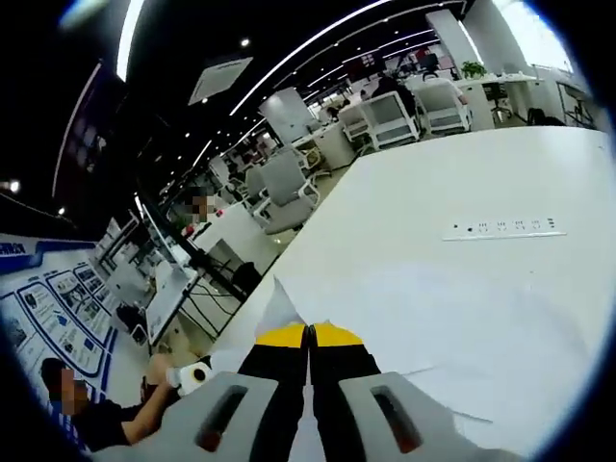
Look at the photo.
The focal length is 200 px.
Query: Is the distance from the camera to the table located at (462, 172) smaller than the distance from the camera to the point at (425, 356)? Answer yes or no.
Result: No.
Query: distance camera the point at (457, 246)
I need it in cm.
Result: 28.9
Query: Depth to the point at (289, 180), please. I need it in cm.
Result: 194.8
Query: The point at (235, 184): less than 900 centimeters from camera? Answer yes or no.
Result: Yes.
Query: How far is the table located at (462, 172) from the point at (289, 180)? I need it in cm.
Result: 168.5
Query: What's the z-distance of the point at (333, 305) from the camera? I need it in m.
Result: 0.362
